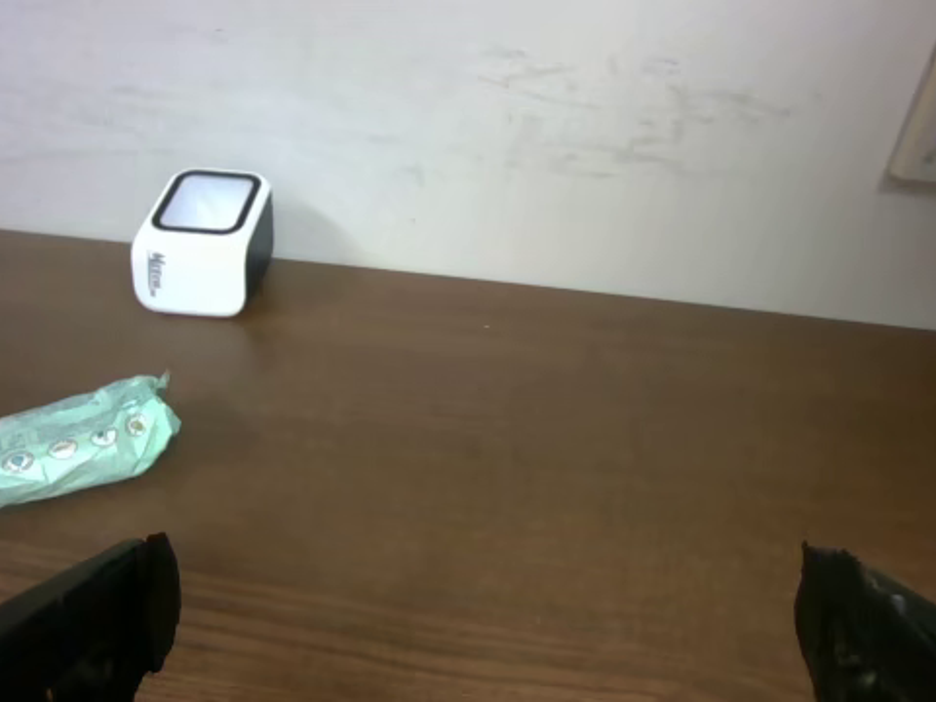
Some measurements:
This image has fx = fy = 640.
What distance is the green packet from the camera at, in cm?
32.1
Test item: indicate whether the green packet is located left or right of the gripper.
left
